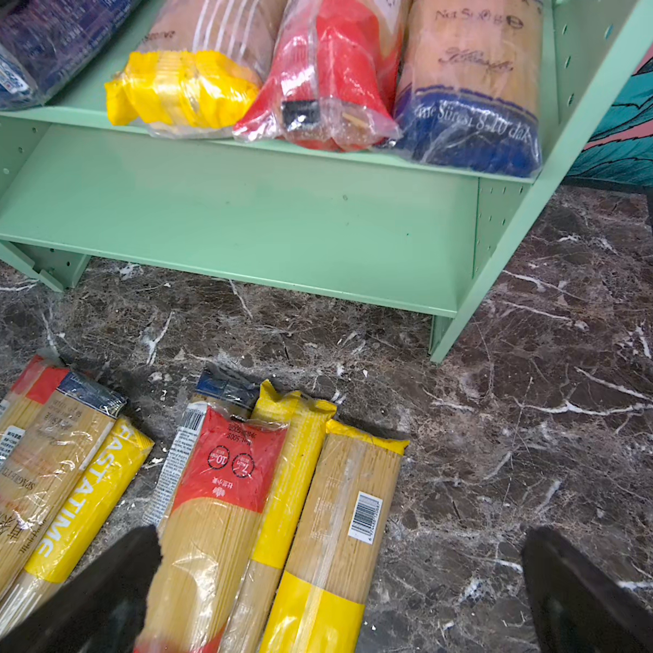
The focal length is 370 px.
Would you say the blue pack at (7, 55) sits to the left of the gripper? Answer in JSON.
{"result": true}

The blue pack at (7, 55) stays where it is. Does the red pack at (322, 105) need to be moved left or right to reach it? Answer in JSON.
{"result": "left"}

